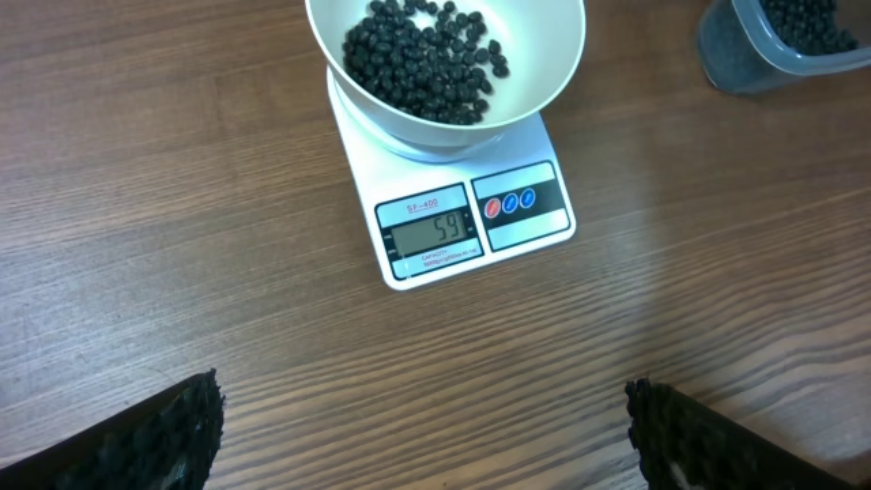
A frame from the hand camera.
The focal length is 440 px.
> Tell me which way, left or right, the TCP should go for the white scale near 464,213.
right
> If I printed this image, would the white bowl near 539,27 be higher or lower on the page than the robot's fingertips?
higher
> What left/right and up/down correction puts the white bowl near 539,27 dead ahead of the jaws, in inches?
right by 2.8 in and up by 2.9 in
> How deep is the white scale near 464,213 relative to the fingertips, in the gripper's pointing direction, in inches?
8.9 in
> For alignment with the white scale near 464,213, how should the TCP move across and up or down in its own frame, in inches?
right by 0.8 in and down by 1.8 in
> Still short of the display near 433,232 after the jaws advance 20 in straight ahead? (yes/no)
no
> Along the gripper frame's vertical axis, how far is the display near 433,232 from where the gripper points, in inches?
down by 2.2 in
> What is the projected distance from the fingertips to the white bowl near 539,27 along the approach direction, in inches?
10.5 in
